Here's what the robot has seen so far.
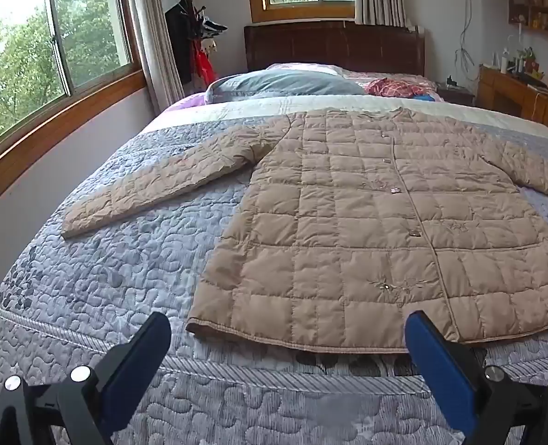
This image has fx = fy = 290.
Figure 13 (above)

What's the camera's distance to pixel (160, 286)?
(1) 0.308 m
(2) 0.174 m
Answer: (1)
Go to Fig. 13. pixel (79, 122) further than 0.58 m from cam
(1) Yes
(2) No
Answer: (1)
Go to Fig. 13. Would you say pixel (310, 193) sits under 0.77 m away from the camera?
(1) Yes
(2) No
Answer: (1)
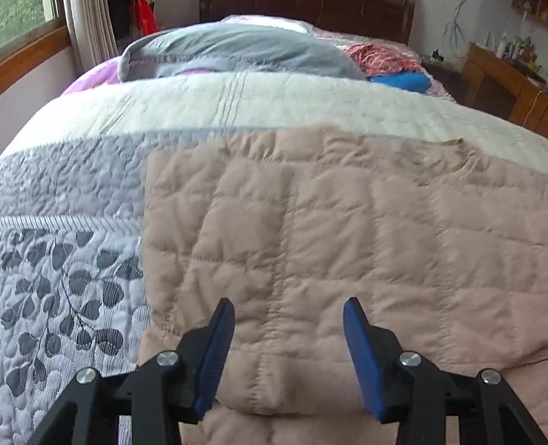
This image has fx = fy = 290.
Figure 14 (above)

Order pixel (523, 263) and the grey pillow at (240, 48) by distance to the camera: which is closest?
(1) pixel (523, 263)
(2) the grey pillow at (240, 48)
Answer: (1)
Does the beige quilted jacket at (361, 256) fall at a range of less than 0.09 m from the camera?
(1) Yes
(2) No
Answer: (2)
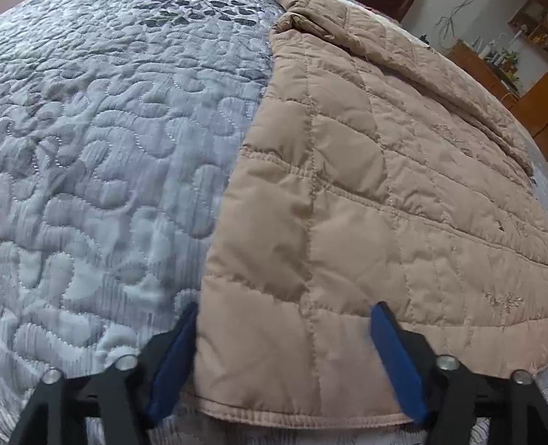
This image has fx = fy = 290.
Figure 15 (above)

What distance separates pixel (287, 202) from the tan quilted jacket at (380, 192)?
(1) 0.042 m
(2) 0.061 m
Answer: (2)
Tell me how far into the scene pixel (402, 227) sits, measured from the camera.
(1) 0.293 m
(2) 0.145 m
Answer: (2)
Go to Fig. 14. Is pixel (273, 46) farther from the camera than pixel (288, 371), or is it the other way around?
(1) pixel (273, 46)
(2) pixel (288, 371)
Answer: (1)
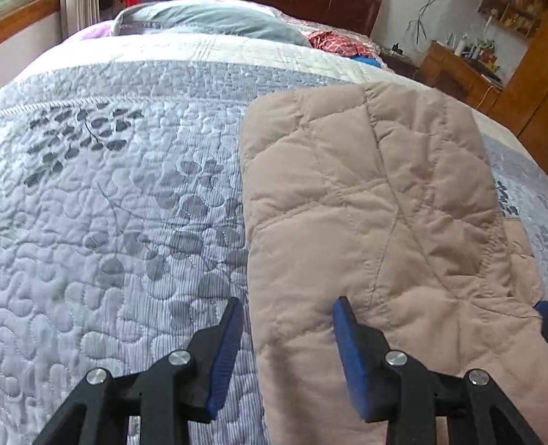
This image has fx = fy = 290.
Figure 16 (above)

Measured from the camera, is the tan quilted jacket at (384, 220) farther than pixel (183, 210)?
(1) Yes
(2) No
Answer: (2)
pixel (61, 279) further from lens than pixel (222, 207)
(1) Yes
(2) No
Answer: (2)
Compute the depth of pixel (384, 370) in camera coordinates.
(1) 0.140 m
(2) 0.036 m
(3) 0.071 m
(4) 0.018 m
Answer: (3)
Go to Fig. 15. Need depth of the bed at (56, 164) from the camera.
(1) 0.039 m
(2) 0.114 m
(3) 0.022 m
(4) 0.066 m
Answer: (2)
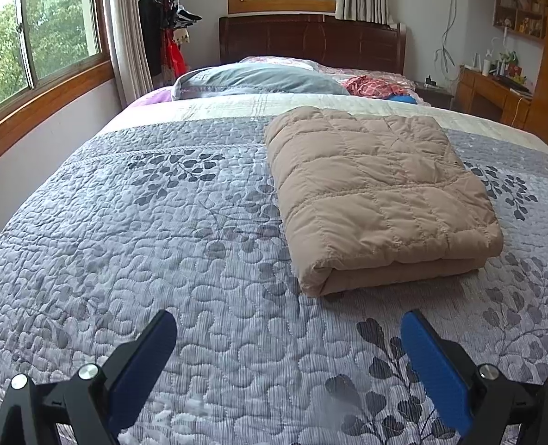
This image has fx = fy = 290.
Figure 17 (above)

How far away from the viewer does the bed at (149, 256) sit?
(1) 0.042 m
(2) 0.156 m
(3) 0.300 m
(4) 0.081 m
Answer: (3)
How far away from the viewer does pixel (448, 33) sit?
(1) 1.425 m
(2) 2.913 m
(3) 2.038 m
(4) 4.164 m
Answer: (3)
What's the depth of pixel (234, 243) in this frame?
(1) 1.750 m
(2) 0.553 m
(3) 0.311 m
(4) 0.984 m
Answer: (3)
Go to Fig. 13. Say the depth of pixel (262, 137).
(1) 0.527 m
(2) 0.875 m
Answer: (1)
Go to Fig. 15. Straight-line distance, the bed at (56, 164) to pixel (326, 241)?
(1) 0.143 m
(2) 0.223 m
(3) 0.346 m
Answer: (1)
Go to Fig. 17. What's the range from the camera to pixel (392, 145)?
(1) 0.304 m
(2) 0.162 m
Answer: (1)
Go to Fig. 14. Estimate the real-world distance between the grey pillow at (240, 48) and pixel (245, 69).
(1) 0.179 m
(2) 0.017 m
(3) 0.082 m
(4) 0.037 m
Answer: (3)
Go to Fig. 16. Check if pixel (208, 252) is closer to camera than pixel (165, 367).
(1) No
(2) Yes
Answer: (1)
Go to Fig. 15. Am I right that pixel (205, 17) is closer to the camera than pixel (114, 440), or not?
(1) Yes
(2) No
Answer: (2)
